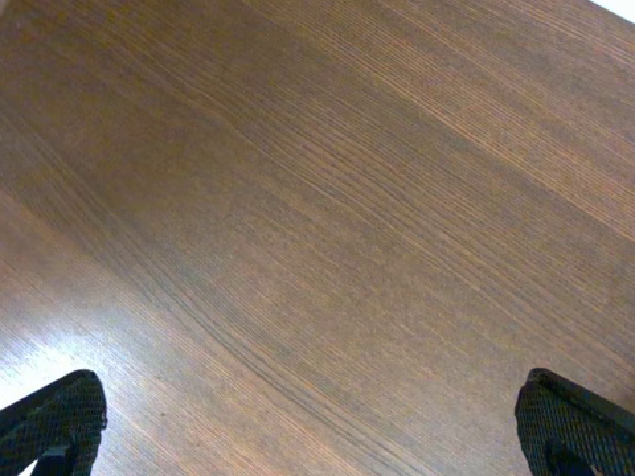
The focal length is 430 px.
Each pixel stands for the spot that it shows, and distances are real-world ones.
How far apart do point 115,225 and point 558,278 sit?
1.274 feet

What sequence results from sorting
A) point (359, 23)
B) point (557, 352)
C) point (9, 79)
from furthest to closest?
point (9, 79) → point (359, 23) → point (557, 352)

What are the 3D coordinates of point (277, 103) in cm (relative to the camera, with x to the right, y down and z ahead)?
(-3.6, -12.0, 38.5)

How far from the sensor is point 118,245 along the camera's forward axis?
39.7cm

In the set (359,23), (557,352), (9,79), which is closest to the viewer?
(557,352)

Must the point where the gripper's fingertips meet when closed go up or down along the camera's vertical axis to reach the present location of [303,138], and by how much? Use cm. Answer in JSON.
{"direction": "up", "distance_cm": 12.2}

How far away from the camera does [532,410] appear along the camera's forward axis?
0.090m

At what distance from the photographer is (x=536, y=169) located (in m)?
0.350

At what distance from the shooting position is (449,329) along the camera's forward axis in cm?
35.2

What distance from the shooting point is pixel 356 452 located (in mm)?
356

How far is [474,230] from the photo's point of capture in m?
0.354

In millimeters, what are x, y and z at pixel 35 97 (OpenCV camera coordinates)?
(-277, -138, 420)

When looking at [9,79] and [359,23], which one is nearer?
[359,23]

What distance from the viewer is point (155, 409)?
0.382 meters

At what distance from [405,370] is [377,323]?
0.045 m

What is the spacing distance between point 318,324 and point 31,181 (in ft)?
1.016

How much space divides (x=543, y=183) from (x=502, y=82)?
0.091m

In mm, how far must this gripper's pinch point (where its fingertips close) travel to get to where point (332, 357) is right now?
277

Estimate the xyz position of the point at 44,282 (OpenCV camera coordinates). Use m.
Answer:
(-0.259, 0.042, 0.405)

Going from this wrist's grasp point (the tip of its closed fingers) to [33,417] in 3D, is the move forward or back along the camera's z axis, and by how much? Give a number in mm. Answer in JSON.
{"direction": "back", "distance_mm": 23}

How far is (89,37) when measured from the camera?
0.415m

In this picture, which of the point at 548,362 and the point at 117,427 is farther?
the point at 117,427

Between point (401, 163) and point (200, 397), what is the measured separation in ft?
0.882

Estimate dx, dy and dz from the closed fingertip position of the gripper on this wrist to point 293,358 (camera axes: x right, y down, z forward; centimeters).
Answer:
(-2.0, 7.0, 27.3)

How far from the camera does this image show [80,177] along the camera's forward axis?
407 millimetres

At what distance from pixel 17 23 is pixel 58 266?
250 mm

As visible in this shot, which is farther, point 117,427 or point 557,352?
point 117,427
